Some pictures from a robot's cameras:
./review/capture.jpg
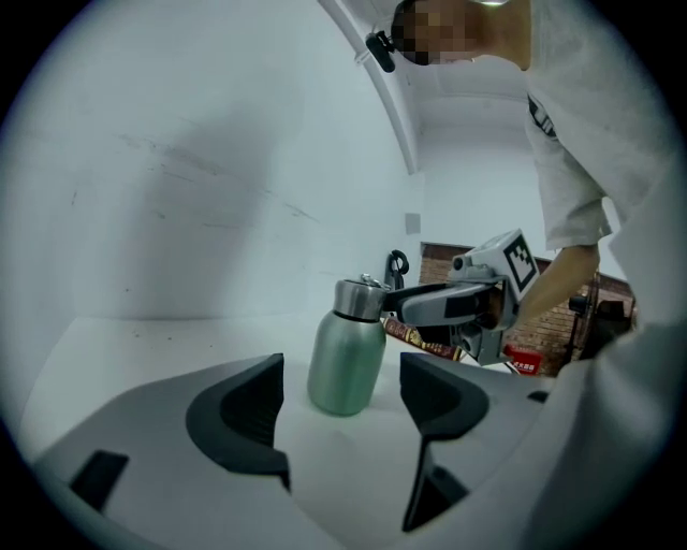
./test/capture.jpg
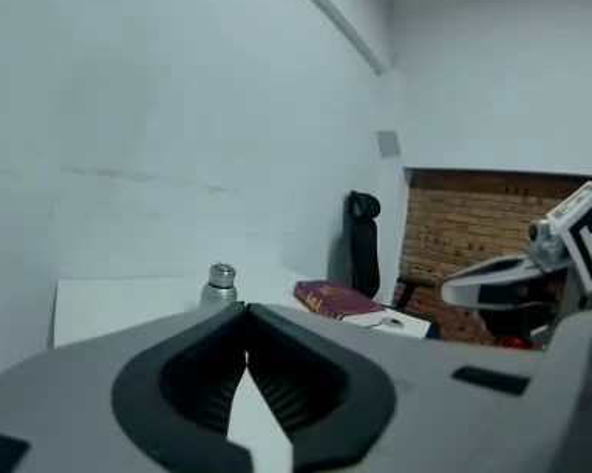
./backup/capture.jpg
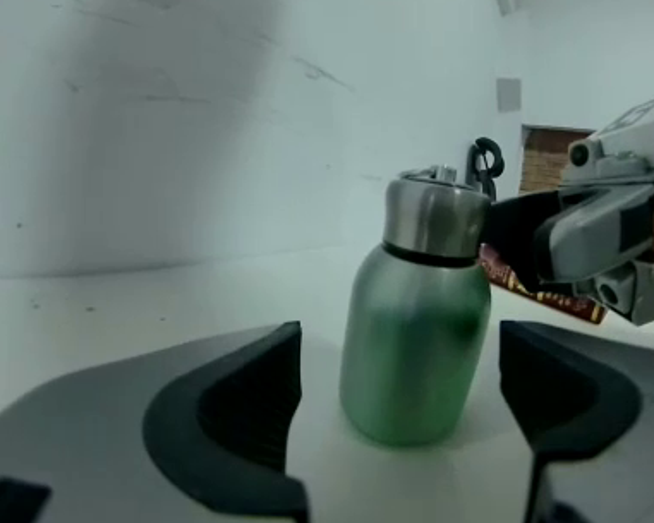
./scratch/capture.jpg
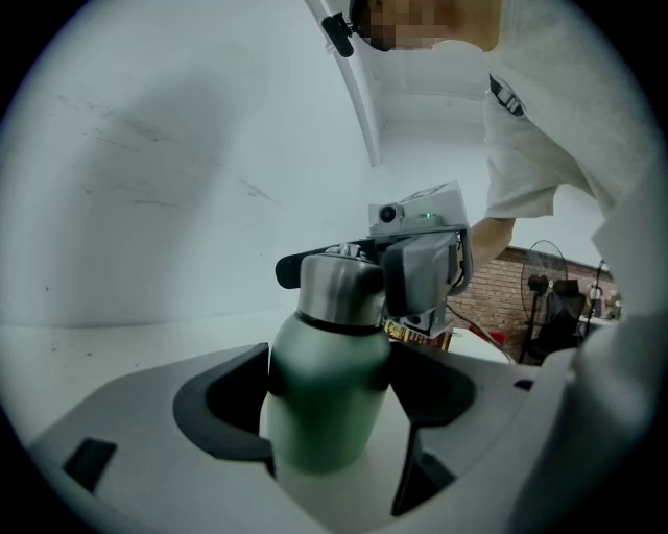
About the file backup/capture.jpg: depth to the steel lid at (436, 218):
9.7 cm
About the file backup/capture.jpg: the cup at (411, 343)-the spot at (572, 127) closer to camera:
the cup at (411, 343)
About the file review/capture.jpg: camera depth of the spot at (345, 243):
64.9 cm
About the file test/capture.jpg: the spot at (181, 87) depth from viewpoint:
53.4 cm
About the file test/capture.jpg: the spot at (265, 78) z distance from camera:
76.2 cm
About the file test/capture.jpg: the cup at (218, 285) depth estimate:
44.6 cm
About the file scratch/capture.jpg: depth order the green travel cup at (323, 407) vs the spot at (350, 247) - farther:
the spot at (350, 247)
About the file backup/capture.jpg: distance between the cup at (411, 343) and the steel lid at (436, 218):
5.4 cm
